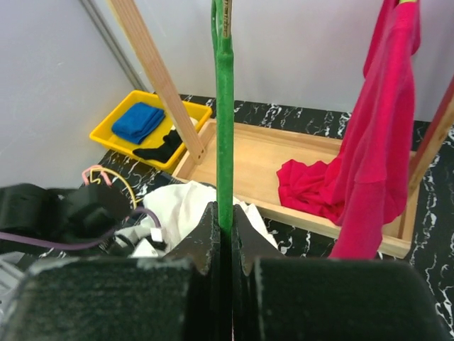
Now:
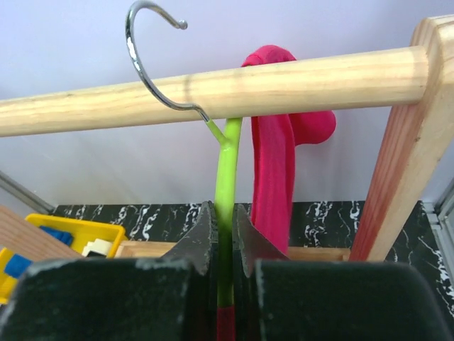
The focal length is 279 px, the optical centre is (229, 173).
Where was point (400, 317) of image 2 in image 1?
on the gripper
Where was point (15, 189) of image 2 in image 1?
[126, 65]
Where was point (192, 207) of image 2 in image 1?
[273, 107]
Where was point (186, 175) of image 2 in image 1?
[278, 68]
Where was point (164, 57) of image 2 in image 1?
out of view
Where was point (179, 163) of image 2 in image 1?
[276, 53]
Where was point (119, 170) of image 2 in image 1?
hidden
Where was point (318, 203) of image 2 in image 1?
hidden
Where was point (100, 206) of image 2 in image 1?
[190, 96]
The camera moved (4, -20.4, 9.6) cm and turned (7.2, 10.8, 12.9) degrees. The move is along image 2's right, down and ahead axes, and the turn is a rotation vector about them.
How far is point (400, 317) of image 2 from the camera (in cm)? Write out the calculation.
Match in image 1: it moves with the camera, so can't triangulate
Depth by eye ≈ 3.0 cm
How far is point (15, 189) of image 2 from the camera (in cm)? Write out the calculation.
Match in image 1: (126, 65)
Lens distortion: small
Corrected for the turn = (126, 65) rotated by (-7.2, -10.8, -12.9) degrees = (47, 128)
Disparity in y = 128 − 189 = -61 px
Pixels from centre = 128 − 173 = -45 px
Depth = (focal length × move down − pixels from centre × move ahead) ÷ disparity = (279 × (-20.4) − (-45) × 9.6) ÷ (-61) = (-5691.6 − (-432)) ÷ (-61) = -5259.6 ÷ (-61) = 86.2 cm
